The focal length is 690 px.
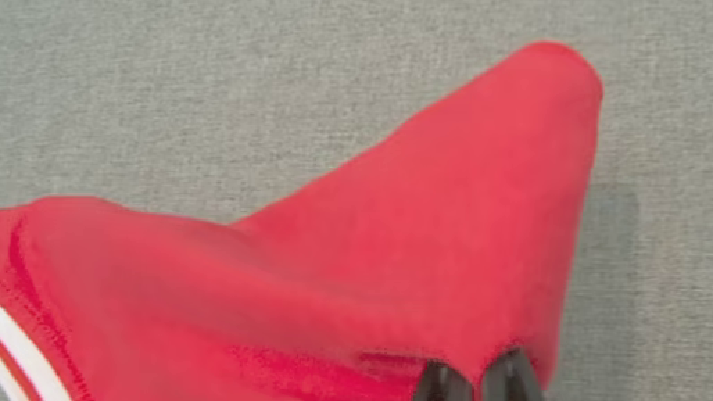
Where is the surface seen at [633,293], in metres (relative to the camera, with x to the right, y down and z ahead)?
(0.079, 0.026, 0.186)

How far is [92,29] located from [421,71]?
14.9 cm

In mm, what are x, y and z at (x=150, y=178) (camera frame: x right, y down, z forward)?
(-75, -7, 268)

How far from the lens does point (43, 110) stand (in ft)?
0.996

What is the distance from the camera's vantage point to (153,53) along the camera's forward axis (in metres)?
0.288

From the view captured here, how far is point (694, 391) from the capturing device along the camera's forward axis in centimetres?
17.1

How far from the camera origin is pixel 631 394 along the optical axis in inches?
6.96

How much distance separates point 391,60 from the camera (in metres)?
0.242

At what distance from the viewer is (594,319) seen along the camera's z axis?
187 millimetres

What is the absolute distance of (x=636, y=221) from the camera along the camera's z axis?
19.2 centimetres

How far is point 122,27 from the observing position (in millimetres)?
301

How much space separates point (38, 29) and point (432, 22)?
18.0cm

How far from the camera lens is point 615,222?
194 millimetres

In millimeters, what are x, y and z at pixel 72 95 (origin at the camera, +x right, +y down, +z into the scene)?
(-112, -40, 299)
